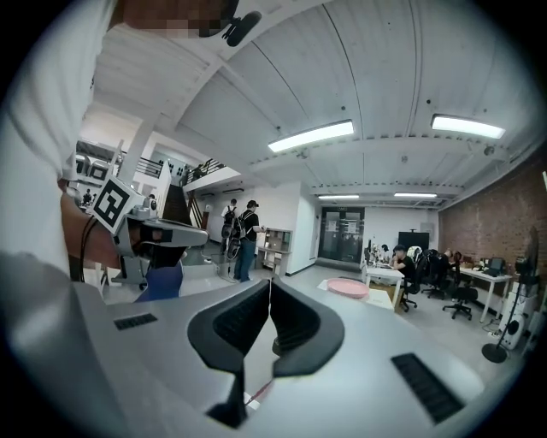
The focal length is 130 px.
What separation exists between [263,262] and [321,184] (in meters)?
3.109

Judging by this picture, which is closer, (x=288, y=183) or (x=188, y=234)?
(x=188, y=234)

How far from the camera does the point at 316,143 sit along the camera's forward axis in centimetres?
232.0

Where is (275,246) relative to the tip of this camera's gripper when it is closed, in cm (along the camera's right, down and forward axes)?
(5.9, 72.7, 363.8)

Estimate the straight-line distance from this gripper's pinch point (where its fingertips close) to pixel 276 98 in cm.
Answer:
215.1

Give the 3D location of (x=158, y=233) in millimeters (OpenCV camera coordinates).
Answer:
(-163, 18, 149)

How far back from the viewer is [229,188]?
192.43 inches

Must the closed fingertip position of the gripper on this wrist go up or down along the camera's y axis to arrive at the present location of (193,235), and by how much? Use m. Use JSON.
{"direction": "up", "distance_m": 0.029}

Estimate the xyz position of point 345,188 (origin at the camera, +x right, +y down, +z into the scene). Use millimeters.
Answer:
(2405, -1051, 3988)

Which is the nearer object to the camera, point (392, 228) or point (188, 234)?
point (188, 234)

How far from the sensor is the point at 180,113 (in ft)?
4.336

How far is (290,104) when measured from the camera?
4.897 feet

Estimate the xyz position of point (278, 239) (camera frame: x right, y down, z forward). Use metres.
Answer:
(0.127, 0.556, 3.762)

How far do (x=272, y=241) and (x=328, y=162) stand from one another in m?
2.666

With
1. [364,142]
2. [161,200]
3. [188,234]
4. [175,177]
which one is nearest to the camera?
[188,234]

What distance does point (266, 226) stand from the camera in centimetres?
409.8

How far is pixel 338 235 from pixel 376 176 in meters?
2.995

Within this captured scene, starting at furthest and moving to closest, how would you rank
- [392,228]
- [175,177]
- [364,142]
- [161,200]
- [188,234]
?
[175,177] > [392,228] > [161,200] > [364,142] > [188,234]

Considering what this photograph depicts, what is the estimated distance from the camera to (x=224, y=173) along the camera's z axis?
3.777 meters

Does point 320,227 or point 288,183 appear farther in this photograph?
point 320,227

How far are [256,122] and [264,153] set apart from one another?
2.886 ft

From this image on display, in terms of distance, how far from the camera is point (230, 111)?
1.626 meters

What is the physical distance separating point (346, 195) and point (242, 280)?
12.035ft

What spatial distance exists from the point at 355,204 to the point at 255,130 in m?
4.883

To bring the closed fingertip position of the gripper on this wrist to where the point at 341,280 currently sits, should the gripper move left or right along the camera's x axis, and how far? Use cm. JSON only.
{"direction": "right", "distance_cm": 43.6}

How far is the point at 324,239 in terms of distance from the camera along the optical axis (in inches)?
221.17

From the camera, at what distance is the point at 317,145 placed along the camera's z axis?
93.02 inches
